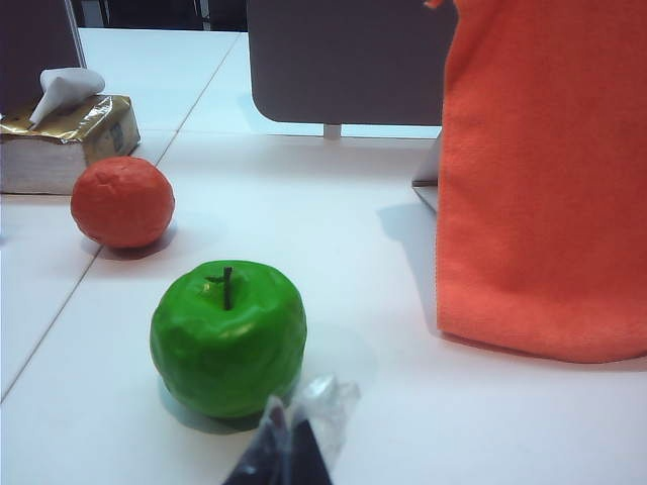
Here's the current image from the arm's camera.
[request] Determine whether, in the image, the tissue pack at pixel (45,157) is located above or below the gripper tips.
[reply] In the image, the tissue pack at pixel (45,157) is above the gripper tips.
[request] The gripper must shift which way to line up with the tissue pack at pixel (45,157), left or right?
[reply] Confirmed: left.
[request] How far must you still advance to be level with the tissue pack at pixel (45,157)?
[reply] Something like 0.343 meters.
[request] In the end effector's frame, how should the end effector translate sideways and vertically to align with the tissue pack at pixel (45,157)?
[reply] You'd move 0.257 meters to the left and 0.056 meters down.
